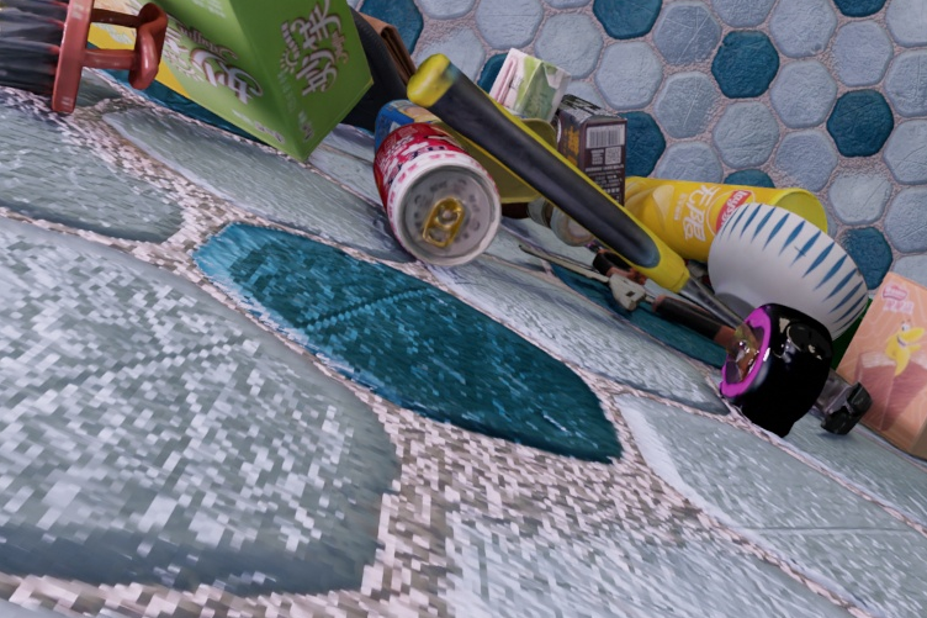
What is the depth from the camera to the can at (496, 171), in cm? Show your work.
Edge pixels: (380, 111), (553, 142)
Physical size parallel to the image plane ≈ 11.8 cm
Apparent size = √((553 − 380)² + (142 − 111)²) = 176 px
Focal length ≈ 1130 px
Distance from the camera = focal length × physical size ÷ apparent size = 1130 × 11.8 ÷ 176 = 75.8 cm
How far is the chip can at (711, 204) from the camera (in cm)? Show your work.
Edge pixels: (626, 207), (828, 221)
Physical size parallel to the image plane ≈ 17.2 cm
Apparent size = √((828 − 626)² + (221 − 207)²) = 202 px
Distance from the camera = focal length × physical size ÷ apparent size = 1130 × 17.2 ÷ 202 = 96.2 cm
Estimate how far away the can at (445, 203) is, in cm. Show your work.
Edge pixels: (433, 128), (433, 265)
Physical size parallel to the image plane ≈ 7.1 cm
Apparent size = 265 − 128 = 137 px
Distance from the camera = focal length × physical size ÷ apparent size = 1130 × 7.1 ÷ 137 = 58.6 cm
